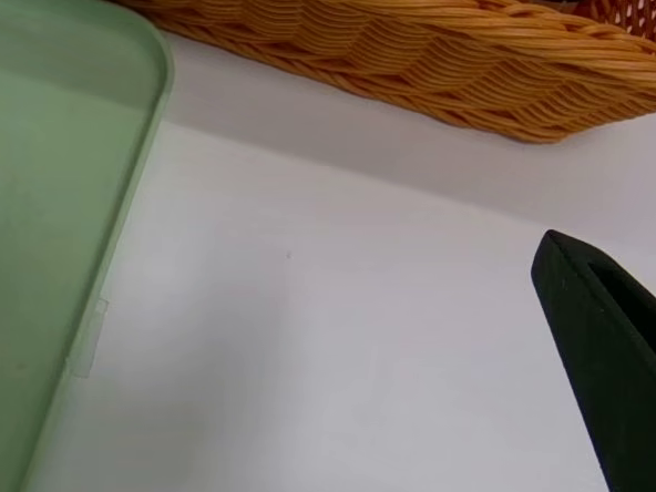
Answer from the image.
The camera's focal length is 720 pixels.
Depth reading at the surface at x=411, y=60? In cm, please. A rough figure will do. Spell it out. Thirty centimetres
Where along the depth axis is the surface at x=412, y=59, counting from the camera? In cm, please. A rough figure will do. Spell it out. Thirty centimetres
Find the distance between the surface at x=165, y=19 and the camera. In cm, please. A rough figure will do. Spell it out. Thirty-one centimetres
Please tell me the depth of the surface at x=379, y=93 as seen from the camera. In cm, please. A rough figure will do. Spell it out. Thirty-three centimetres
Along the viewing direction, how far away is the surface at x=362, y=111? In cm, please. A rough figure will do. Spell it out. Thirty-three centimetres
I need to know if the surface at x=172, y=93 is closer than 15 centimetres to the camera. No
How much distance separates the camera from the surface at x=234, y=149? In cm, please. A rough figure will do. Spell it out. Thirty centimetres
